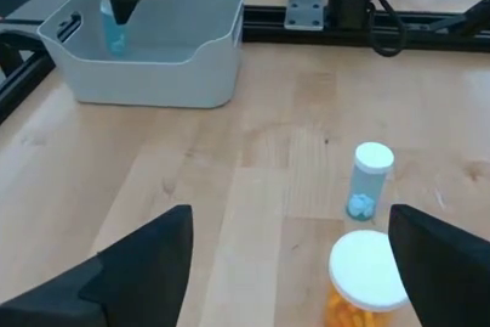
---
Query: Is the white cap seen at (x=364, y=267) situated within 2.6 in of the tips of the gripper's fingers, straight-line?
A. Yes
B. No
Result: B
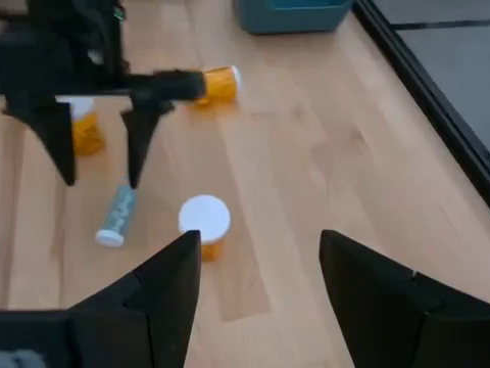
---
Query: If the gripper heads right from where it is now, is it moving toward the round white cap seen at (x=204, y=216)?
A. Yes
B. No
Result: B
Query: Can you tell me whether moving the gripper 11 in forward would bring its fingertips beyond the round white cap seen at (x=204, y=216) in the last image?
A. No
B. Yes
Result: B
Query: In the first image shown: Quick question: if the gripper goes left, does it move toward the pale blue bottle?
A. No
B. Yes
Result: A
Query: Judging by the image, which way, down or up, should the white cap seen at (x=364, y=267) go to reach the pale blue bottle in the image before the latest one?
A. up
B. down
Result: A
